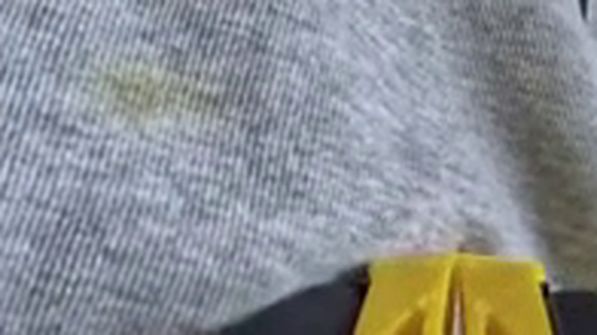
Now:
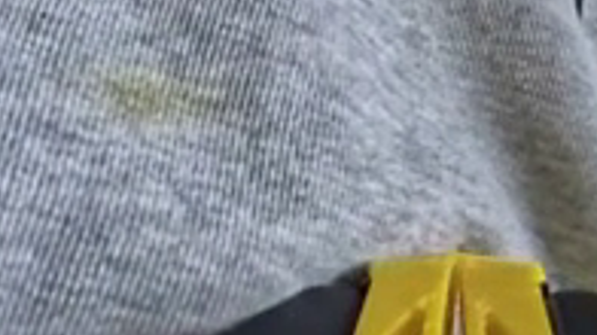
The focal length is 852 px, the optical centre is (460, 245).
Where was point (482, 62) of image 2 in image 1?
[485, 62]
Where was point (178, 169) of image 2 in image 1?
[177, 162]
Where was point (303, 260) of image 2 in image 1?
[301, 255]
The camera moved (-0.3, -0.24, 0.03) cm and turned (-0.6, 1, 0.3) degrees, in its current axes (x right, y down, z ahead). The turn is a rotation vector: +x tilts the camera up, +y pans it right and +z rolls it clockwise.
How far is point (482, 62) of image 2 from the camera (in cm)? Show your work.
Match in image 1: (485, 62)
Lens distortion: small
With the camera's turn undone = (485, 62) rotated by (0.6, -1, -0.3) degrees = (469, 53)
Parallax in x = 469 - 482 = -13 px
Pixels from centre = 469 - 460 = 9 px
Depth = (focal length · move right - pixels from centre · move ahead) / parallax = (852 · (-0.3) - 9 · 0.03) / (-13) = (-255.6 - 0.27) / (-13) = -255.87 / (-13) = 19.7 cm
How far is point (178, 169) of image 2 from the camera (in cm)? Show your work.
Match in image 1: (177, 162)
Lens distortion: too large to triangulate
Estimated depth ≈ 13.6 cm
